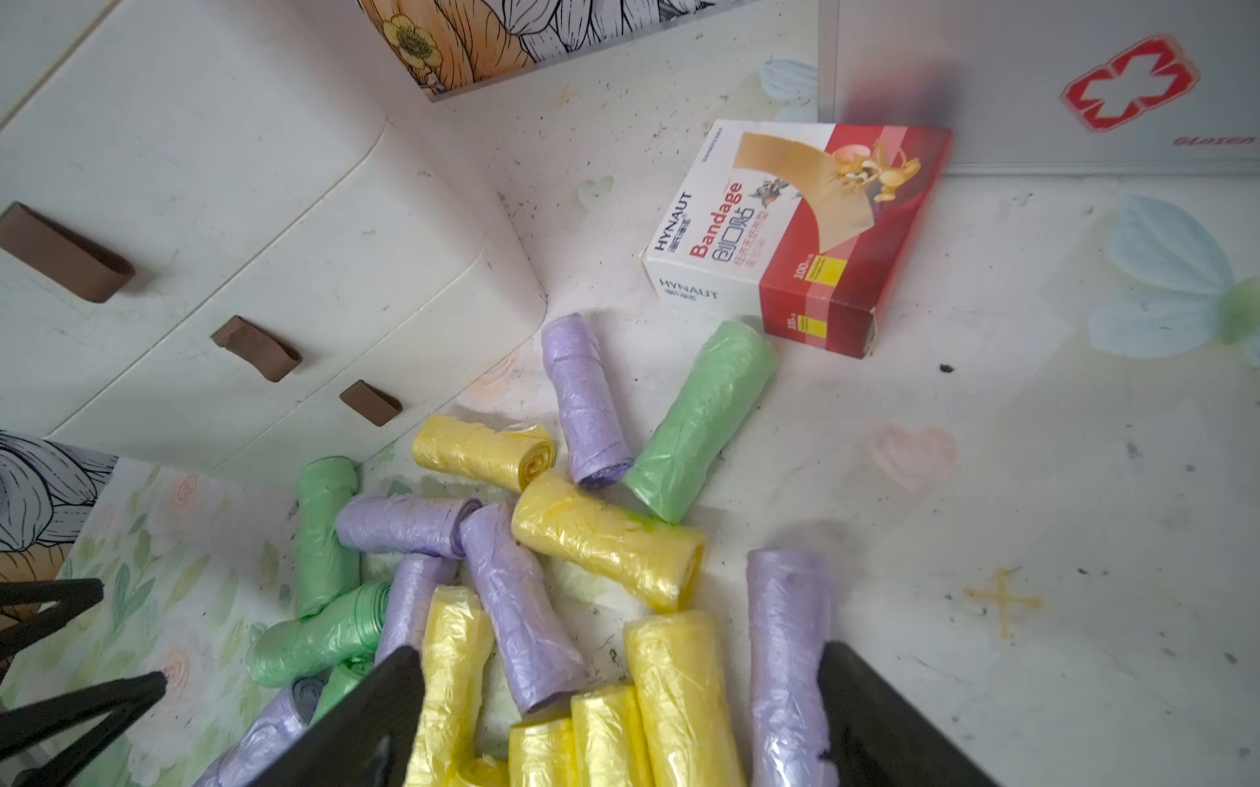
After exchanging the two side halves of this picture, would the left half contain the part of the white drawer located at 199,121? Answer: No.
If the image is covered over from the bottom upward, is the green roll located at 732,370 hidden before the yellow roll located at 671,643? Answer: No.
